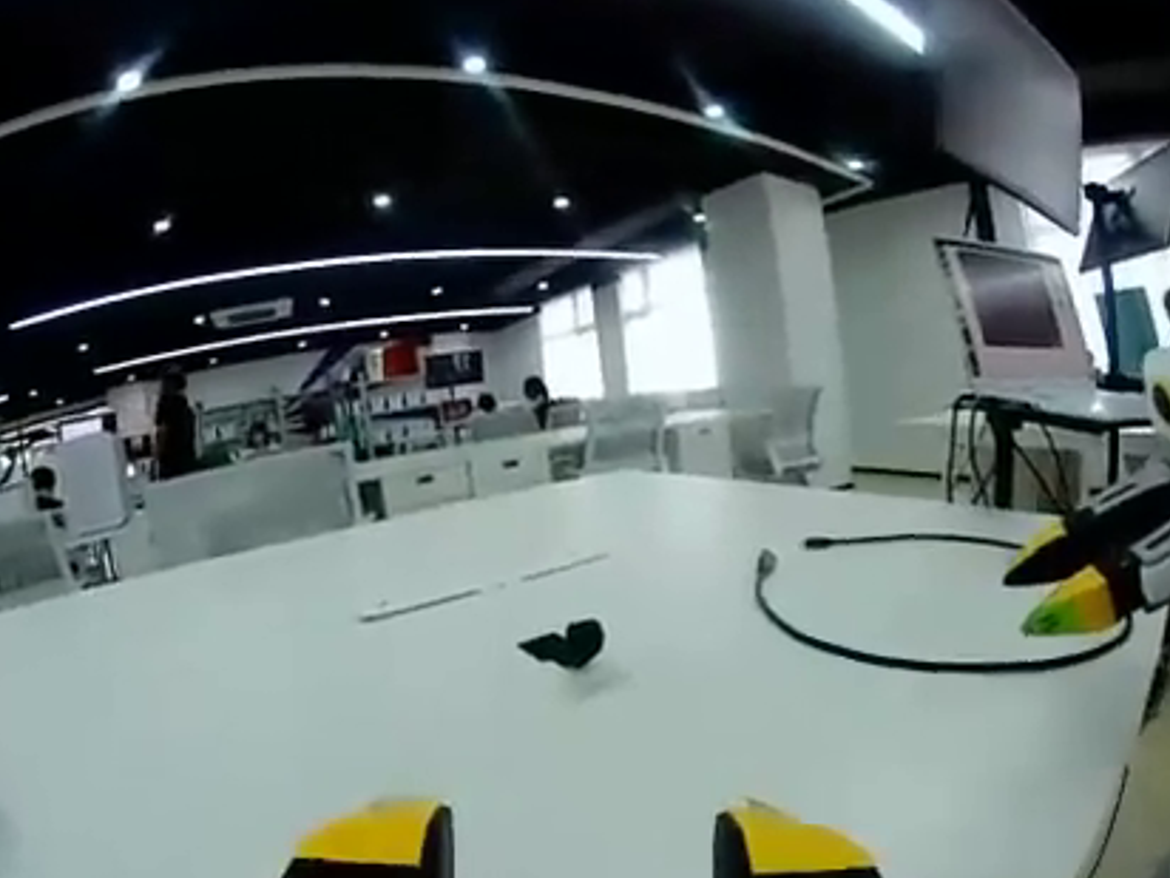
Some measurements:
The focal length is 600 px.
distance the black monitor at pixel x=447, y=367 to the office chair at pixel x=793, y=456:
324.8 centimeters
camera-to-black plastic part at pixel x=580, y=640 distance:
40.9 centimeters
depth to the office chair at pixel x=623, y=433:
283.1 centimeters
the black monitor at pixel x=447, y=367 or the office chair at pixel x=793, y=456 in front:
the office chair
